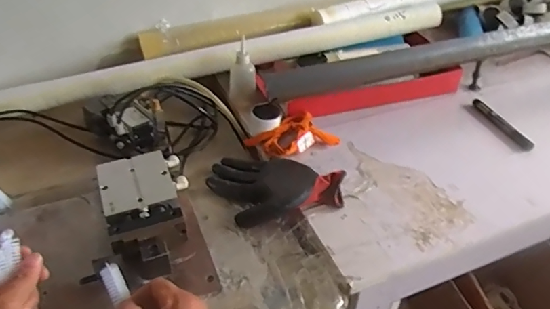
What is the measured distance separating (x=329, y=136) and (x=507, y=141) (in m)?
0.31

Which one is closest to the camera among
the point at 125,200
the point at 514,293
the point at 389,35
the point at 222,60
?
the point at 125,200

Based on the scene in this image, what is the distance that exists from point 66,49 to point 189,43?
0.30m

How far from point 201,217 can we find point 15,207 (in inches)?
10.93

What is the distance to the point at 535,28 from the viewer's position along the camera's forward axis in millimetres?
973

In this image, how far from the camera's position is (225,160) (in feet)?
2.44

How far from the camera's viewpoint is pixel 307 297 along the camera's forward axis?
56.8 centimetres

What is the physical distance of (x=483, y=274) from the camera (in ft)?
4.63

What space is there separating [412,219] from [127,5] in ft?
2.29

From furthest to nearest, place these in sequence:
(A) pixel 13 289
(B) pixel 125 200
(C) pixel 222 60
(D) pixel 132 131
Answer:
(C) pixel 222 60
(D) pixel 132 131
(B) pixel 125 200
(A) pixel 13 289

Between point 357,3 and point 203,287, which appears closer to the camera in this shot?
point 203,287

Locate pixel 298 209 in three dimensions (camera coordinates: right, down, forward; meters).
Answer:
(0.033, 0.077, 0.654)

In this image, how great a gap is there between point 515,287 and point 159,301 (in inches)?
48.62

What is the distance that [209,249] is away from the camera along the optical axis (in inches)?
24.36

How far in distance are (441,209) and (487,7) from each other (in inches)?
29.27

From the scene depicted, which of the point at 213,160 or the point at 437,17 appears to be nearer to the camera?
the point at 213,160

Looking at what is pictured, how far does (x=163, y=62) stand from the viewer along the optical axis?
862 millimetres

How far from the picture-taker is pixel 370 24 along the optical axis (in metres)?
0.95

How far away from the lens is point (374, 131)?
841 mm

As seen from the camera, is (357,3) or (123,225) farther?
(357,3)

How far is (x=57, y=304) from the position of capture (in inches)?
21.83

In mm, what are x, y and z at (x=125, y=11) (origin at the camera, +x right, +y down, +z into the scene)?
(-309, -296, 950)

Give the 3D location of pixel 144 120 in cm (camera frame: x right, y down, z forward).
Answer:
(-21.5, -5.7, 76.3)
